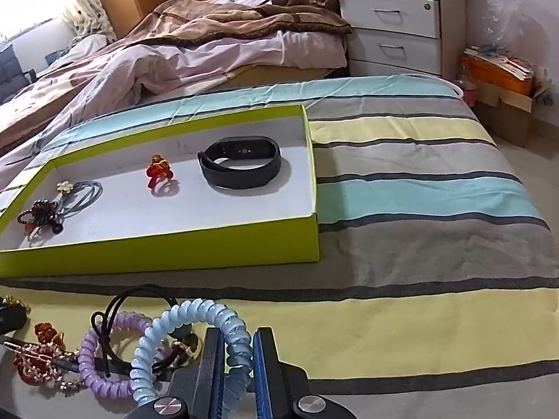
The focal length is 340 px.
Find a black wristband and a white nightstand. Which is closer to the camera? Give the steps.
Black wristband: pixel (236, 147), depth ~ 27.4 cm
White nightstand: pixel (405, 32), depth ~ 87.9 cm
Comparison: 27.4 < 87.9
Closer to the camera: black wristband
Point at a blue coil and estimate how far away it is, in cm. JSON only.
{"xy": [192, 310], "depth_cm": 13.4}
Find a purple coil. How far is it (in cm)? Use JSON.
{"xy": [127, 320], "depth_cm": 18.6}
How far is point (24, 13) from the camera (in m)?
1.914
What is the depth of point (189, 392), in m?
0.085
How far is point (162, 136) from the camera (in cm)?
30.7
